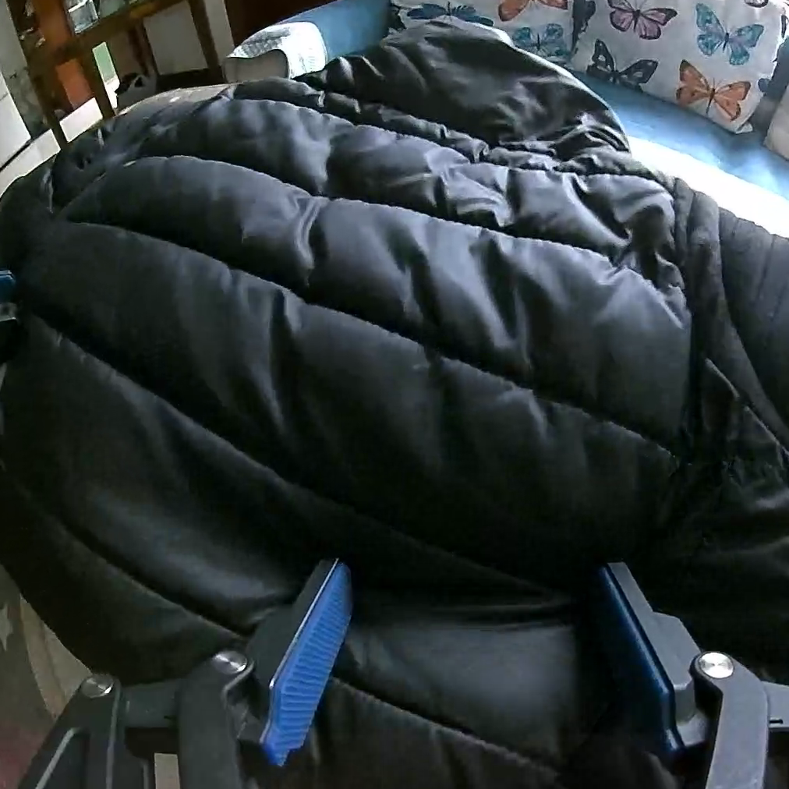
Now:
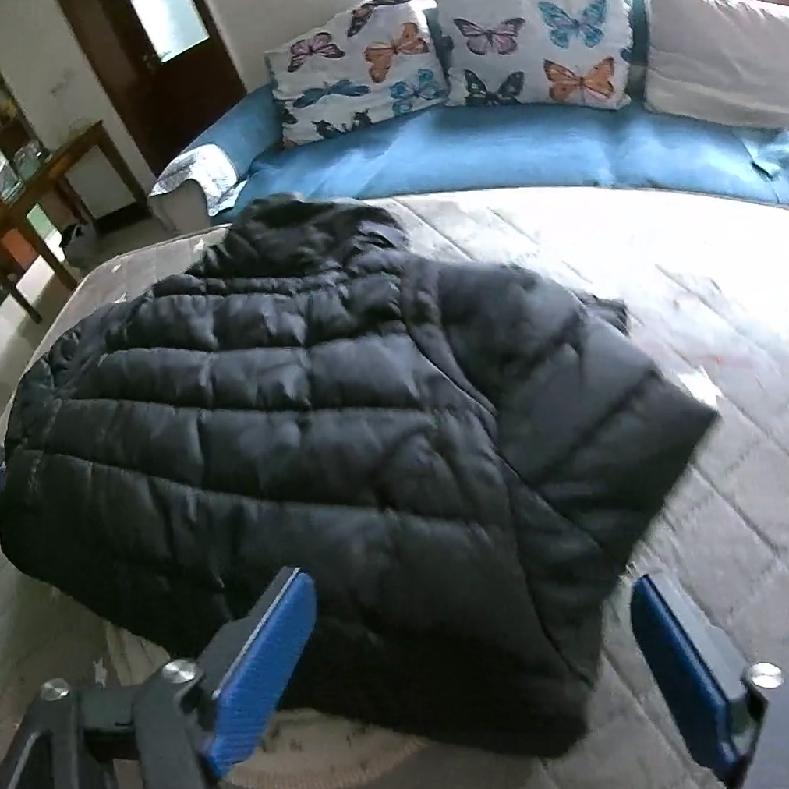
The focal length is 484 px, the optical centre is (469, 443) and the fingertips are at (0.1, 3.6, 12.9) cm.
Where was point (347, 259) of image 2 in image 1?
[566, 145]
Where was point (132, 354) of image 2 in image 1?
[175, 162]
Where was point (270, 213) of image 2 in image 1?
[458, 42]
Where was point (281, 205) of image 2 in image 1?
[479, 40]
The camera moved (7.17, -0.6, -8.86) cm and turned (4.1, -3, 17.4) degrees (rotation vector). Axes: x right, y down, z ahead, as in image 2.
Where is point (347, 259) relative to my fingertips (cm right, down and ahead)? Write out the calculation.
Match in image 1: (566, 145)
Lens distortion: large, but it mostly cancels out here
Without the rotation = (566, 145) rotated by (-4.1, 3, -17.4) degrees = (502, 170)
Parallax in x = 502 − 347 = 155 px
Pixels from centre = 502 − 469 = 33 px
Depth = (focal length × move right − pixels from centre × move ahead) / parallax = (484 × 7.17 − 33 × (-8.86)) / 155 = (3470.28 − (-292.38)) / 155 = 3762.66 / 155 = 24.3 cm
Right of the camera ≈ -6.6 cm
Down from the camera ≈ -10.0 cm
Offset = (right, down, depth) − fingertips = (-6.6, -10.0, 24.3) − (0.1, 3.6, 12.9) = (-6.7, -13.6, 11.4) cm
Between the fingers? no
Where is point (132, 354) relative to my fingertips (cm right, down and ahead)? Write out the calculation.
Match in image 1: (175, 162)
Lens distortion: too large to triangulate
Depth ≈ 22.7 cm
Right of the camera ≈ -19.6 cm
Down from the camera ≈ -5.2 cm
Offset = (right, down, depth) − fingertips = (-19.6, -5.2, 22.7) − (0.1, 3.6, 12.9) = (-19.7, -8.8, 9.8) cm
Between the fingers? no
